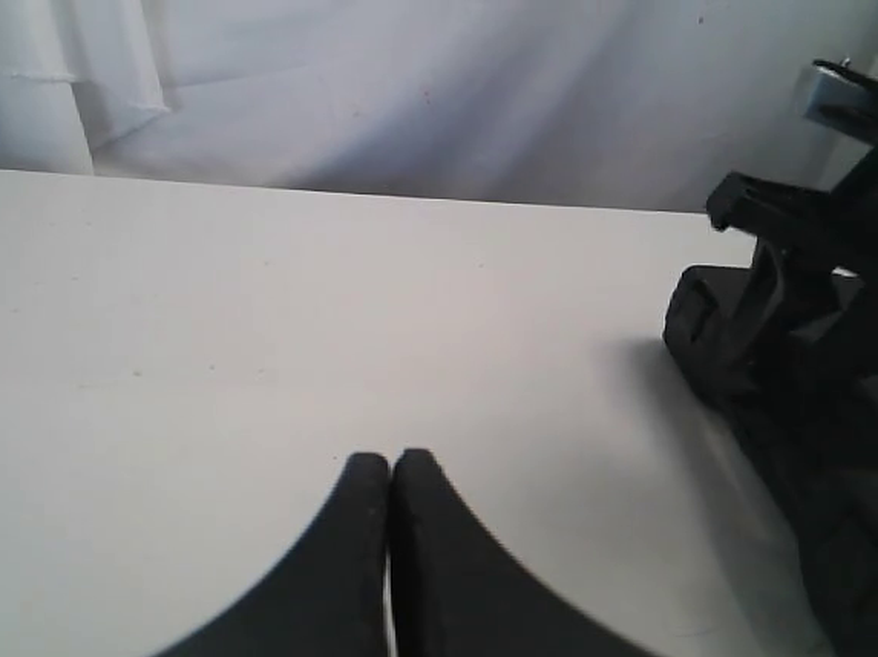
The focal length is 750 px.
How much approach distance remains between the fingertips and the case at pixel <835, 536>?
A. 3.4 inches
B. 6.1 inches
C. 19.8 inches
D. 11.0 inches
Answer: B.
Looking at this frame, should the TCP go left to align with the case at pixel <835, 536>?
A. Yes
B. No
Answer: B.
